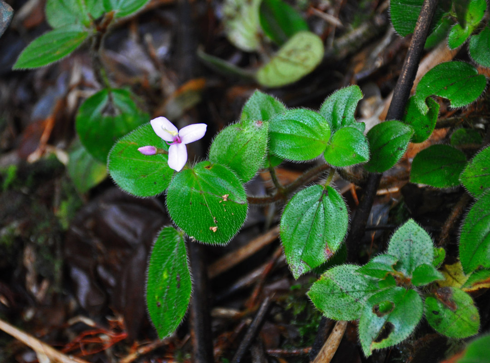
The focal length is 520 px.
the green plant stem located at (x=289, y=187) - width - 3 millimetres
the white flower width estimate - 15 millimetres
the small green leaflet located at (x=167, y=282) span across - 14 millimetres
lens-to-green plant stem located at (x=289, y=187) distance - 176 millimetres
the cluster of leaves located at (x=225, y=178) depth estimate - 155 millimetres
